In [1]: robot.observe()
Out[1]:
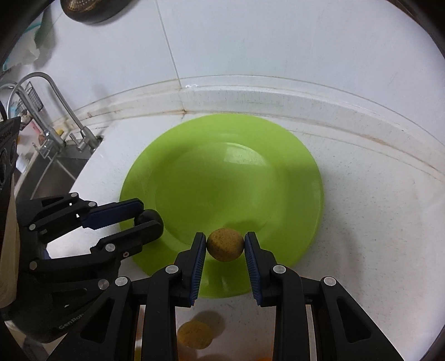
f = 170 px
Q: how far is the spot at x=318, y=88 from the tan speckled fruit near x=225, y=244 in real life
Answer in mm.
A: 239 millimetres.
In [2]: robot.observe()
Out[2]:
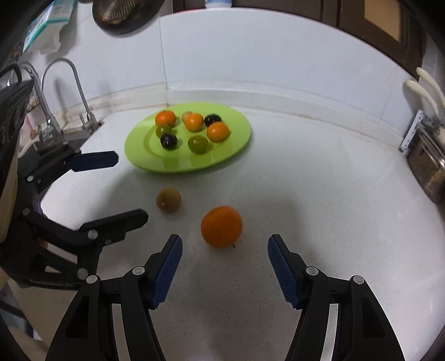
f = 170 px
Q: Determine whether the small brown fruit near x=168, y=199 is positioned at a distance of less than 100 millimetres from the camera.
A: No.
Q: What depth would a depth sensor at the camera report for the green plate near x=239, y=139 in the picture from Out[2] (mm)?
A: 255 millimetres.
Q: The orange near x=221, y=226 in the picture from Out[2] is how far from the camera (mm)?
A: 146 millimetres.
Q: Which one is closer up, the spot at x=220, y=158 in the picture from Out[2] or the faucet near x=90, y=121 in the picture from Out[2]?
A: The spot at x=220, y=158 in the picture from Out[2].
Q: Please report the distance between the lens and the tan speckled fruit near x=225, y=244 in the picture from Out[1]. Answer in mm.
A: 113 millimetres.
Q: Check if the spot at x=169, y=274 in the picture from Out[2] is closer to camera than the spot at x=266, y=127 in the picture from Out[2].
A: Yes.
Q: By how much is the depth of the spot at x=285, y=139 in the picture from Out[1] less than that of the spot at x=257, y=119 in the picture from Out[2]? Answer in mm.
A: 146 millimetres.
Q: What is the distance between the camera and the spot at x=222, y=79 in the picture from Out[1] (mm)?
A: 221 millimetres.
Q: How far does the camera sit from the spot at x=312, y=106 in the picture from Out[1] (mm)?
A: 205 millimetres.
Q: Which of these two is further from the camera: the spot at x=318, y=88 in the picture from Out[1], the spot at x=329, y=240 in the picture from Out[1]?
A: The spot at x=318, y=88 in the picture from Out[1].
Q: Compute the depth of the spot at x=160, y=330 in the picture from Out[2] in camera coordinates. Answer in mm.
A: 110 millimetres.
